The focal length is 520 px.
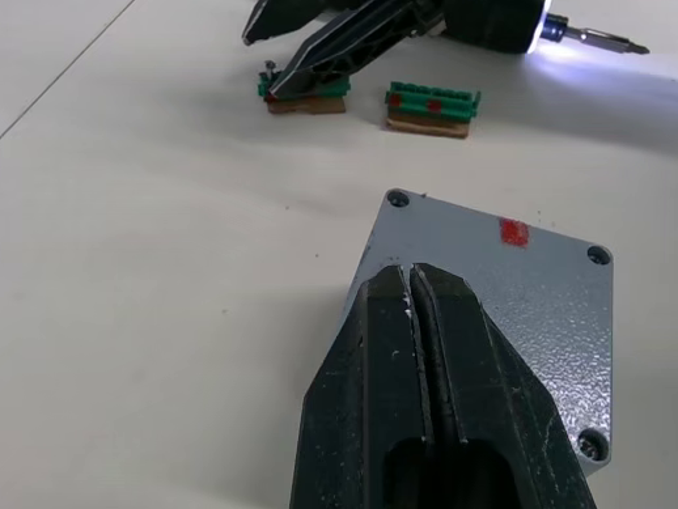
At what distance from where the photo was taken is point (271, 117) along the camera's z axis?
0.254 metres

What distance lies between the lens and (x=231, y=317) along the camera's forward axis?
0.189m

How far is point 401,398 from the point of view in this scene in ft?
0.199

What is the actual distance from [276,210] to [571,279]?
0.124 metres

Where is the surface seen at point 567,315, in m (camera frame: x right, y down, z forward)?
(0.062, 0.017, 0.139)

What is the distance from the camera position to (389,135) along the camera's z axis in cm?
25.3

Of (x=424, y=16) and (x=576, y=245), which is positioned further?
(x=424, y=16)

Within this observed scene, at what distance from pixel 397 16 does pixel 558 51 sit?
0.142 m

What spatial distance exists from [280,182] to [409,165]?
61 millimetres

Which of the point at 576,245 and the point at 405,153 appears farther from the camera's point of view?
the point at 405,153

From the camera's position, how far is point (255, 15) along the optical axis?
0.829ft

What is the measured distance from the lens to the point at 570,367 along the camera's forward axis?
130 millimetres

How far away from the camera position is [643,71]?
307mm

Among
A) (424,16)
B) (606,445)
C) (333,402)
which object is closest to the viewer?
(333,402)

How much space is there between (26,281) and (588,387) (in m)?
0.192

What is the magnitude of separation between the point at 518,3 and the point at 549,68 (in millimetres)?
46

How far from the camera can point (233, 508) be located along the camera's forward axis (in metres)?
0.151

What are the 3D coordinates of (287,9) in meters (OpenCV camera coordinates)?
(-0.026, -0.121, 0.253)

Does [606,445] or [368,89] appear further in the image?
[368,89]

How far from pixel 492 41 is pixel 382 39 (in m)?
0.095

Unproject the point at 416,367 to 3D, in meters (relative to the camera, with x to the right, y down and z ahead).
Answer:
(0.010, 0.014, 0.065)

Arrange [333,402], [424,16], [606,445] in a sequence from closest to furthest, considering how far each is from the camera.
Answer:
[333,402], [606,445], [424,16]

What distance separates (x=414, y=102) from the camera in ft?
0.807
